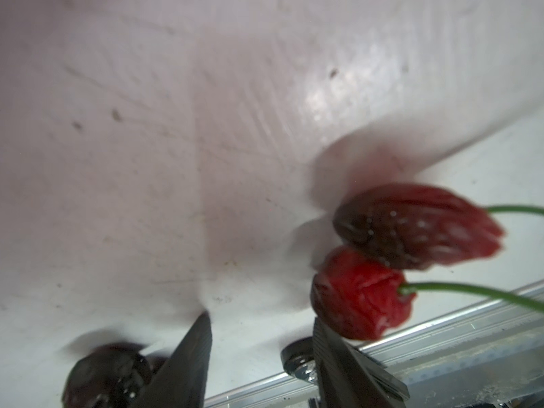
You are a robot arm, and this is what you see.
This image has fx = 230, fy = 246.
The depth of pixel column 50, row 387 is 11.3 centimetres.
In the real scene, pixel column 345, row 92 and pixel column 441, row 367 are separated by 25.1 centimetres, point to point.
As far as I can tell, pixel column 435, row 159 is 6.3 centimetres from the camera.
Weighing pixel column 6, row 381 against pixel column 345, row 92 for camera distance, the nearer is pixel column 345, row 92.
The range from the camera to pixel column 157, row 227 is 6.1 centimetres.
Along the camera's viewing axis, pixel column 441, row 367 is 20.3 centimetres out.
